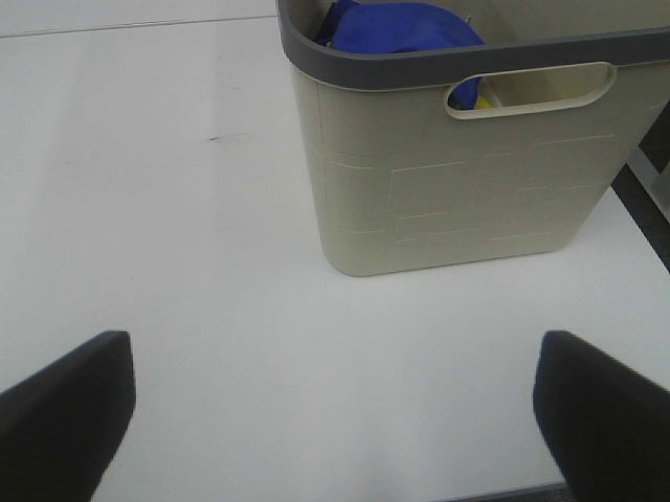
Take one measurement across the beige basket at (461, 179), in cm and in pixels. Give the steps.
Physical span ~ 21.7 cm
Opposite edges: (303, 138), (641, 138)
Span in pixels = 641 - 303 = 338 px
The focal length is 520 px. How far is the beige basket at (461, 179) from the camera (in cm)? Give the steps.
Depth = focal length * physical span / span in pixels = 520 * 21.7 / 338 = 33.4 cm
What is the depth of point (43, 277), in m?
0.44
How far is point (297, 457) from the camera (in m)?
0.35
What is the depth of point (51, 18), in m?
0.69
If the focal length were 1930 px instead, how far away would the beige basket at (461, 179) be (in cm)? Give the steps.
Depth = focal length * physical span / span in pixels = 1930 * 21.7 / 338 = 123.9 cm
